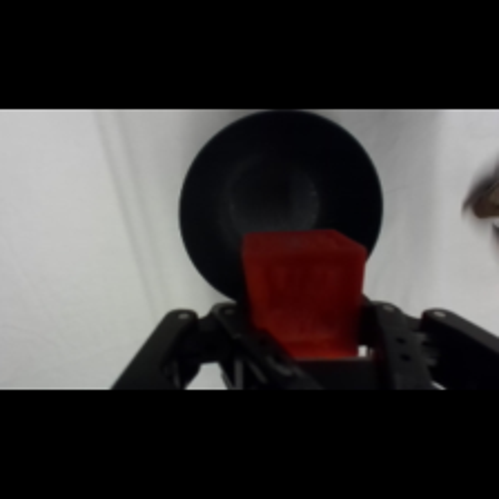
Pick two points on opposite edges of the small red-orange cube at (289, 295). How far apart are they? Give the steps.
Real span ≈ 5.3 cm
Edge pixels: (248, 295), (361, 295)
Apparent span = 361 - 248 = 113 px
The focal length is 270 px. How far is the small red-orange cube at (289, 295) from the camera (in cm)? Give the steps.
Distance = focal length × real span / apparent span = 270 × 5.3 / 113 = 12.7 cm
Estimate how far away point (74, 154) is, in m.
0.281
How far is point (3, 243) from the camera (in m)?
0.313
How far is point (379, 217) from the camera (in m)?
0.222
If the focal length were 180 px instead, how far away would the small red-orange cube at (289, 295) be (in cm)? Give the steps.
Distance = focal length × real span / apparent span = 180 × 5.3 / 113 = 8.4 cm
